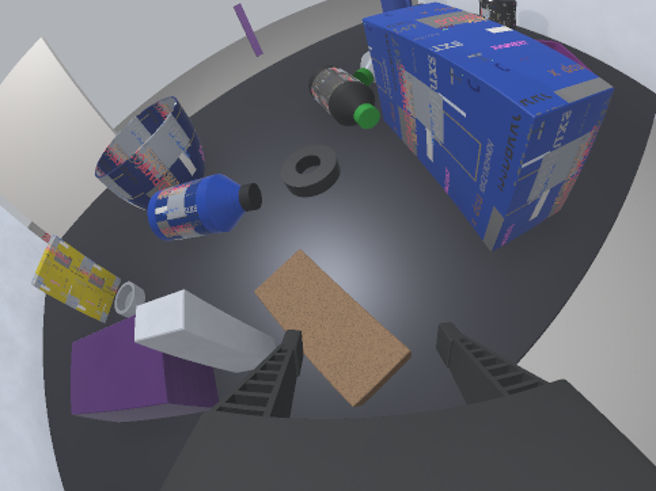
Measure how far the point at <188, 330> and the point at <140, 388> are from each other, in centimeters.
11.6 cm
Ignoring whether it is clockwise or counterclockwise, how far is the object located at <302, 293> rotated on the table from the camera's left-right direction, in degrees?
49 deg
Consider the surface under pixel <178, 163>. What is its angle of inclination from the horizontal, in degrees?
81 deg
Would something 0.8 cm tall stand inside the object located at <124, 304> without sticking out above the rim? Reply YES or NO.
YES
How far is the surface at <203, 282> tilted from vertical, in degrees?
90 deg
